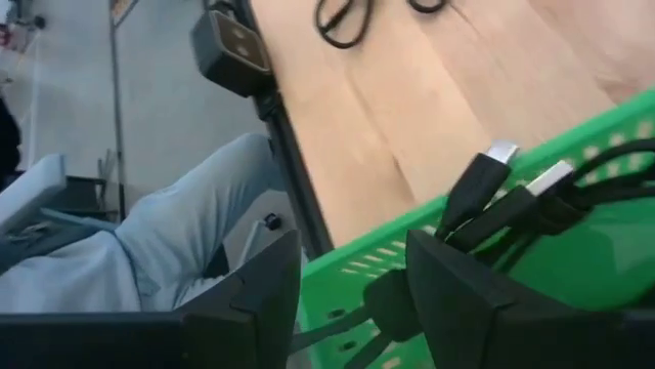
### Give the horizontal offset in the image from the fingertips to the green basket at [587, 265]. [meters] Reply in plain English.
Measured sideways from the fingers, the position of the green basket is 0.094 metres right.

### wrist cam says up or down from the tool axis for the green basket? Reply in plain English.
Per the wrist feed, pointing the jaws at the green basket needs a move down.

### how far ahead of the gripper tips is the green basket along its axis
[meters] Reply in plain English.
Along the tool axis, the green basket sits beyond the tool tip by 0.016 metres.

